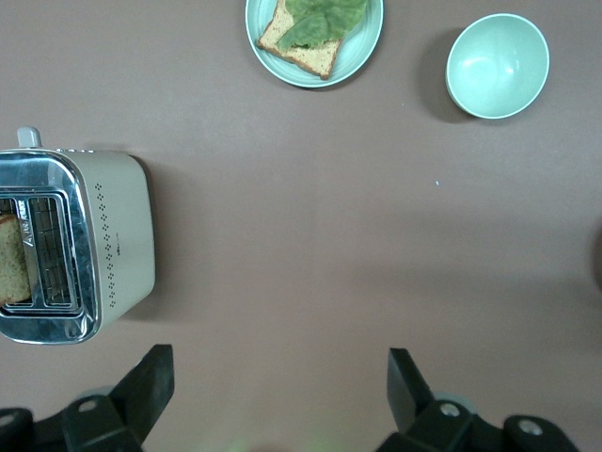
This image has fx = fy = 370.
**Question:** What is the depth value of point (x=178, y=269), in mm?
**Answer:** approx. 623mm

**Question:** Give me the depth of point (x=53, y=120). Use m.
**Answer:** approx. 0.588m

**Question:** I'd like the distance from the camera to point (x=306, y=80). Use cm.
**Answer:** approx. 54.1cm

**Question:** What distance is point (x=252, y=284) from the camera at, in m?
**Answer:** approx. 0.619m

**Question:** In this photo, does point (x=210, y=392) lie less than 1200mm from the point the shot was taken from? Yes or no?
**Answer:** yes

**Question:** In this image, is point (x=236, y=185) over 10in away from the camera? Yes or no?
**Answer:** yes

